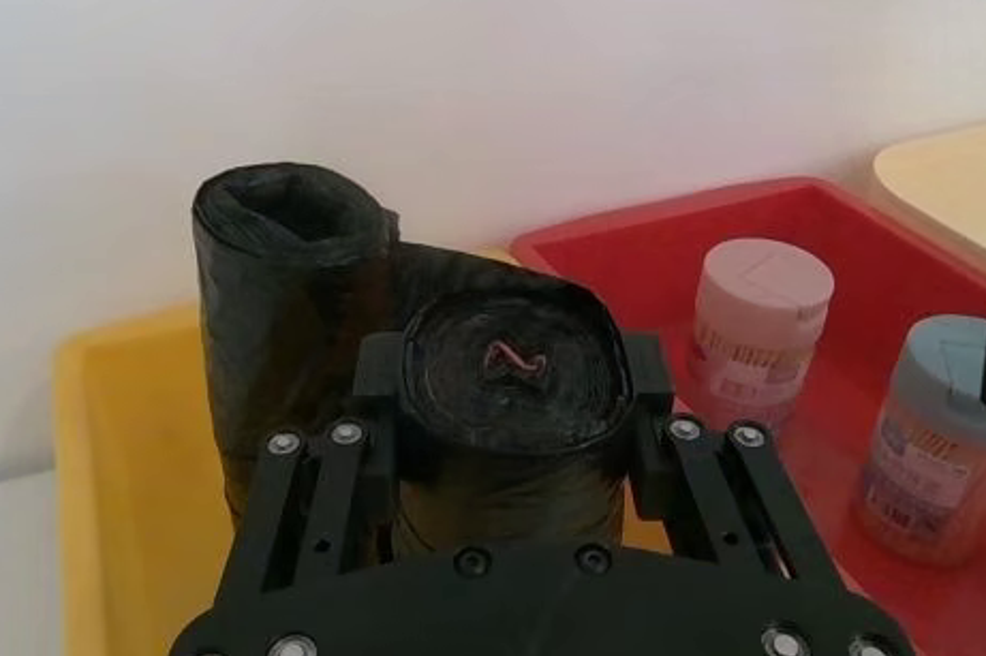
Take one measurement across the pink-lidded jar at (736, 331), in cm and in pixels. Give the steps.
Physical span ≈ 4.8 cm
Edges: (695, 323), (814, 348)
Span in the image = √((814 - 695)² + (348 - 323)²) = 122 px
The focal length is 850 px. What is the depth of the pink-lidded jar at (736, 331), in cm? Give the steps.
Depth = focal length × physical span / span in the image = 850 × 4.8 / 122 = 33.4 cm
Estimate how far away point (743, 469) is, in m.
0.140
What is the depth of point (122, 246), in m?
0.300
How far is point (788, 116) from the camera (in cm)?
42.8
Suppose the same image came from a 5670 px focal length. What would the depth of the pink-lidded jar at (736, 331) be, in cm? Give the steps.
Depth = focal length × physical span / span in the image = 5670 × 4.8 / 122 = 223.1 cm
